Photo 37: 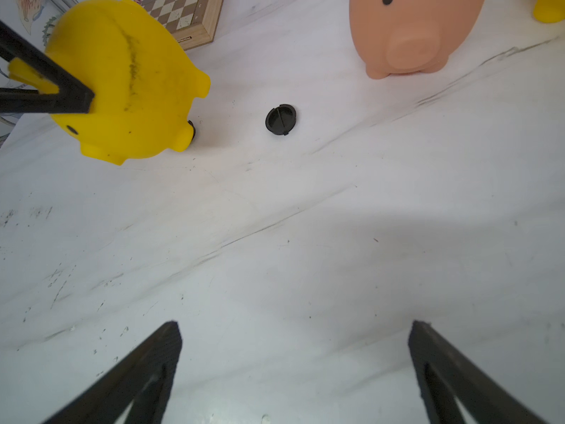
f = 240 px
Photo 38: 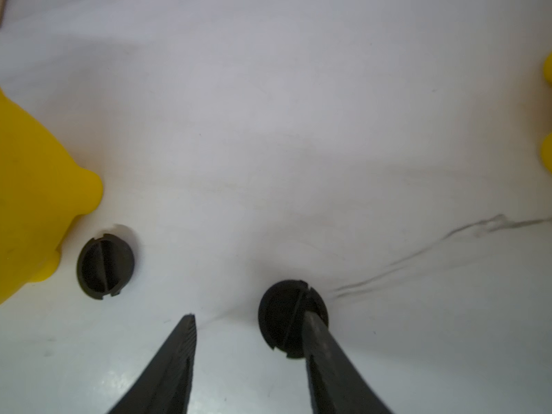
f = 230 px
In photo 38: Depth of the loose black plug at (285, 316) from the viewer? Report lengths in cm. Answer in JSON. {"estimate_cm": 12.3}
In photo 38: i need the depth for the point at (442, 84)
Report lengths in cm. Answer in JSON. {"estimate_cm": 14.3}
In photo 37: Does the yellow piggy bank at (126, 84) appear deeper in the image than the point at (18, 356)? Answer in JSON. {"estimate": false}
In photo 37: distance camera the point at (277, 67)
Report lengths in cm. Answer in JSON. {"estimate_cm": 29.6}
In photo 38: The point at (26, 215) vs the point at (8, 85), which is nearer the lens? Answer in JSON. {"estimate": "point at (26, 215)"}
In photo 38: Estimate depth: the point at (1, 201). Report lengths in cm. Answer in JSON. {"estimate_cm": 8.2}
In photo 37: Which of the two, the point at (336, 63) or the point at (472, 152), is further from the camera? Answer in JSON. {"estimate": "point at (336, 63)"}
